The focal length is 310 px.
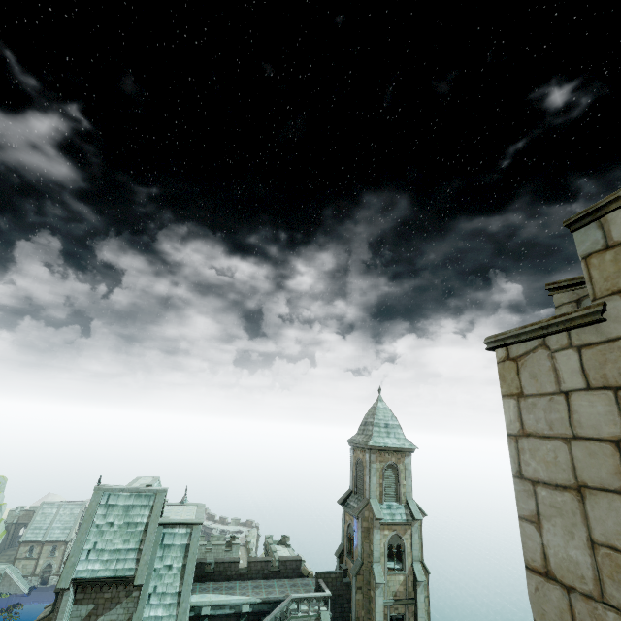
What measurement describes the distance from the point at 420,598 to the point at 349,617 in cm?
685

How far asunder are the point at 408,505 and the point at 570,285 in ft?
113

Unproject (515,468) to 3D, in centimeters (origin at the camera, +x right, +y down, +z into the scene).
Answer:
(190, 146, 287)

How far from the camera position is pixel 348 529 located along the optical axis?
32.3 meters

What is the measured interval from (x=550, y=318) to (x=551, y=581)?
2.09 metres

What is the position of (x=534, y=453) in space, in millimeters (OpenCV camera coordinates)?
(1968, 1259, 2732)

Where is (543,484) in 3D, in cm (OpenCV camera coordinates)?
(196, 146, 261)

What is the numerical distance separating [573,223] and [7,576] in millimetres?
96274

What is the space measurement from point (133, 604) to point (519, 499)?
31552mm

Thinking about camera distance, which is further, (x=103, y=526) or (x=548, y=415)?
(x=103, y=526)

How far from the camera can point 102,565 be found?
74.2 ft

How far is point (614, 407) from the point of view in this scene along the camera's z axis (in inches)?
88.1

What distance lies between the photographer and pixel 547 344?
2.78 metres

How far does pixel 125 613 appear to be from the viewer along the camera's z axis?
2230cm

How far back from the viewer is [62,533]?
65.1m

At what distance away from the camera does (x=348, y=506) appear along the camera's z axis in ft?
108

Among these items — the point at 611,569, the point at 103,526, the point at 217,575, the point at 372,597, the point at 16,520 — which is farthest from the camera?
the point at 16,520

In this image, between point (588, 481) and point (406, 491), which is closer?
point (588, 481)

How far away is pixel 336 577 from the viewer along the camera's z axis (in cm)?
2952

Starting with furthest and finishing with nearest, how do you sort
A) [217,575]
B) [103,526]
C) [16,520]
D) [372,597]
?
[16,520] > [217,575] > [372,597] > [103,526]

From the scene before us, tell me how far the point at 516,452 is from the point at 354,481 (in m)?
35.8

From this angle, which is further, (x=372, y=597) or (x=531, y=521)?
(x=372, y=597)

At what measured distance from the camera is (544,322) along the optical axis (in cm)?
279
